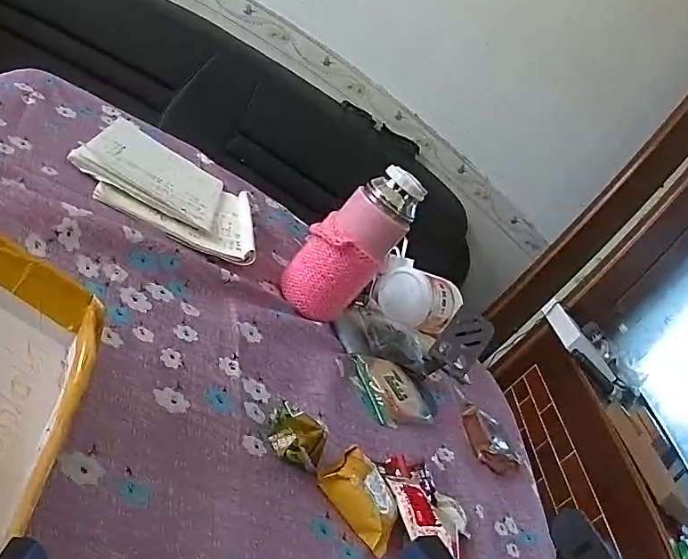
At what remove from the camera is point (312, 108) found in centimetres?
162.6

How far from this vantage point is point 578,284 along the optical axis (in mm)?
1690

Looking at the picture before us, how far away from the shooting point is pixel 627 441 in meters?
1.163

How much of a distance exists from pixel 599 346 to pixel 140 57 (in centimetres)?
158.0

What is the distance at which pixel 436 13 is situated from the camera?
1.702 metres

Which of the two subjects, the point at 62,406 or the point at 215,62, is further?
the point at 215,62

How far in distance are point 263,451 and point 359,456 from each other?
8.2 centimetres

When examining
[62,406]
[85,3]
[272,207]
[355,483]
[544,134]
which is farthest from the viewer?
[544,134]

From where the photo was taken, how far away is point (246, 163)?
5.055ft

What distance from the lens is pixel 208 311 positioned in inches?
18.50

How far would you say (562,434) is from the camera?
52.25 inches

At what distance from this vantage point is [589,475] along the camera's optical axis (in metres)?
1.169

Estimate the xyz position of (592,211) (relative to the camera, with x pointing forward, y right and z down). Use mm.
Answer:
(1782, 872, -271)

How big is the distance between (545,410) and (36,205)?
54.73 inches

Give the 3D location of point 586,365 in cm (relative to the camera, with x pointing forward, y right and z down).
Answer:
(144.3, 69.5, 20.5)

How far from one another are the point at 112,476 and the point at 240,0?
1682 mm

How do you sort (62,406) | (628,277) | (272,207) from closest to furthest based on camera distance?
1. (62,406)
2. (272,207)
3. (628,277)

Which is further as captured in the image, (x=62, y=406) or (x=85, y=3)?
(x=85, y=3)

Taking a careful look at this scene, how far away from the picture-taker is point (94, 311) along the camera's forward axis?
303mm

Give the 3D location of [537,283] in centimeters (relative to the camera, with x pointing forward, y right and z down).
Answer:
(186.8, 68.5, -1.1)

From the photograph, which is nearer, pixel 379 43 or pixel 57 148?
pixel 57 148

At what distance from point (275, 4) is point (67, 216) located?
1.496 meters

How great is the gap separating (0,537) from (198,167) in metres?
0.581
